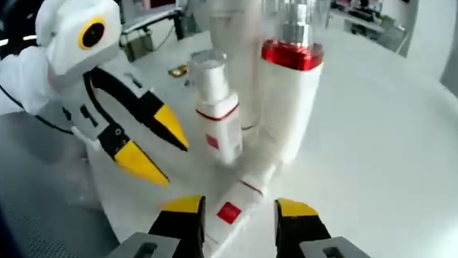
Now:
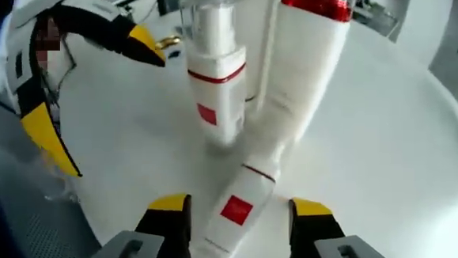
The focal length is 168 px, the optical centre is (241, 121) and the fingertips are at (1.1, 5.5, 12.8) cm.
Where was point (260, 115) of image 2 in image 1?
[256, 141]
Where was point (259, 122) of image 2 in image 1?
[255, 147]
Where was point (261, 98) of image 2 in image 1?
[257, 127]
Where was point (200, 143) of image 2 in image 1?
[210, 161]
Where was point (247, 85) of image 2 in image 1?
[242, 118]
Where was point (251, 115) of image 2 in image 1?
[249, 141]
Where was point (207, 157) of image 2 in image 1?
[216, 172]
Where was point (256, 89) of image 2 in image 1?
[253, 119]
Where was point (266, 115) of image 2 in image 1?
[260, 141]
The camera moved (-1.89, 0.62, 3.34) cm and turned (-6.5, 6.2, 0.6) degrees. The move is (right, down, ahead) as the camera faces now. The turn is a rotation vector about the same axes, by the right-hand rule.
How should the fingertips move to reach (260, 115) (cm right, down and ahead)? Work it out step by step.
In image 1: (256, 141)
Lens distortion: small
With the camera's turn undone = (256, 141) rotated by (6.5, -6.2, -0.6) degrees = (238, 122)
Parallax in x = 238 - 260 = -22 px
Pixels from centre = 238 - 241 = -3 px
Depth = (focal length × move right - pixels from centre × move ahead) / parallax = (168 × (-1.89) - (-3) × 3.34) / (-22) = (-317.52 - (-10.02)) / (-22) = -307.5 / (-22) = 14.0 cm
Right of the camera = (x - centre x) × depth / focal length = (260 - 241) × 14.0 / 168 = 1.6 cm
Down from the camera = (y - centre y) × depth / focal length = (115 - 121) × 14.0 / 168 = -0.5 cm
From the fingertips = (right, down, depth) - fingertips = (1.6, -0.5, 14.0) - (1.1, 5.5, 12.8) = (0.5, -6.0, 1.2) cm
Between the fingers? no
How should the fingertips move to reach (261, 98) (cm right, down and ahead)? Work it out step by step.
In image 1: (257, 127)
Lens distortion: small
With the camera's turn undone = (257, 127) rotated by (6.5, -6.2, -0.6) degrees = (239, 108)
Parallax in x = 239 - 261 = -22 px
Pixels from centre = 239 - 241 = -2 px
Depth = (focal length × move right - pixels from centre × move ahead) / parallax = (168 × (-1.89) - (-2) × 3.34) / (-22) = (-317.52 - (-6.68)) / (-22) = -310.84 / (-22) = 14.1 cm
Right of the camera = (x - centre x) × depth / focal length = (261 - 241) × 14.1 / 168 = 1.7 cm
Down from the camera = (y - centre y) × depth / focal length = (98 - 121) × 14.1 / 168 = -1.9 cm
From the fingertips = (right, down, depth) - fingertips = (1.7, -1.9, 14.1) - (1.1, 5.5, 12.8) = (0.6, -7.4, 1.3) cm
Between the fingers? no
